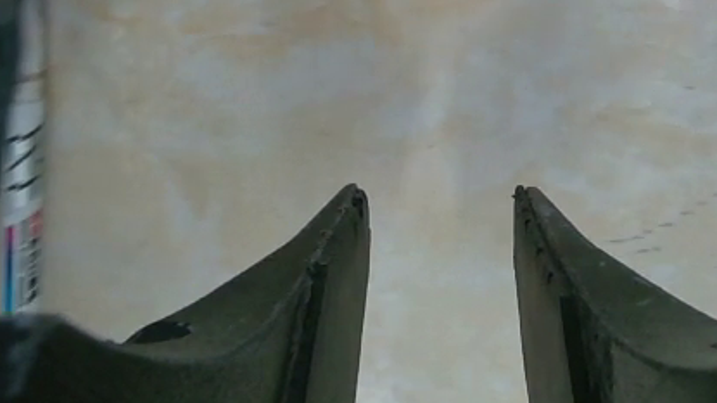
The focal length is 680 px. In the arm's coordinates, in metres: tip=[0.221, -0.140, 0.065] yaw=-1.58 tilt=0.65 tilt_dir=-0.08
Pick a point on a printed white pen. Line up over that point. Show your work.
Printed white pen: pixel (26, 170)
Going straight down, the gripper lands at: (435, 145)
Gap right in the picture: about -0.119 m
Gap up in the picture: about -0.004 m
Picture right, in the arm's axes = (cos(yaw), sin(yaw)) = (cos(-1.58), sin(-1.58)) = (-0.009, -1.000)
Picture up, in the arm's axes = (-sin(yaw), cos(yaw)) = (1.000, -0.009)
Move = gap right * picture right + gap up * picture up = -0.119 * (-0.009, -1.000) + (-0.004) * (1.000, -0.009) = (-0.003, 0.119) m
New position = tip + move = (0.221, -0.140) + (-0.003, 0.119) = (0.218, -0.021) m
Length of the move = sqrt((-0.003)^2 + 0.119^2) = 0.119 m
Lined up before moving (within 0.02 m)? 0.119 >= 0.02, so no
